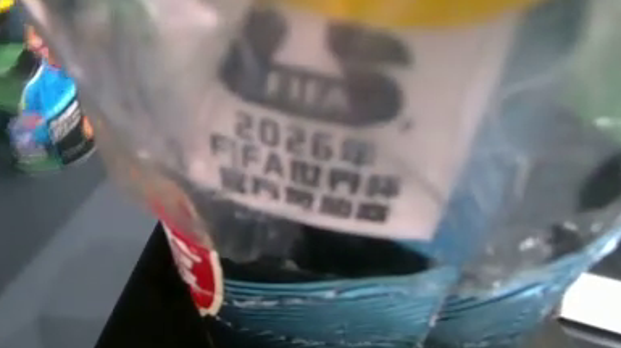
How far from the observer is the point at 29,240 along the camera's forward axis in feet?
0.924

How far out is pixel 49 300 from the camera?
0.260 m

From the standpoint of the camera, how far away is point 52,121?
292mm

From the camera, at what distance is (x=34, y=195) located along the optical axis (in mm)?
303

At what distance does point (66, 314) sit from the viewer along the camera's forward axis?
0.843ft

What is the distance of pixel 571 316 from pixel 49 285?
39.3 cm

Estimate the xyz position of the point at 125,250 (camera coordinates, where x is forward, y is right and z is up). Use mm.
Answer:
(289, -104, -43)

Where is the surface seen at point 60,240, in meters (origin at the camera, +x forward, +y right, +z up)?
(0.285, -0.140, -0.038)

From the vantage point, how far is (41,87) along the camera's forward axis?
276 mm

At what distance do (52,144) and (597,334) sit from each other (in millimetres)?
433

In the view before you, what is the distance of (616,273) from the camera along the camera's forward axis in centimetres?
47.5

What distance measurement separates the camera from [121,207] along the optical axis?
308mm

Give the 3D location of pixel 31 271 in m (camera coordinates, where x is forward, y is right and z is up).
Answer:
(0.269, -0.148, -0.052)

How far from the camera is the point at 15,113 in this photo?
280 millimetres
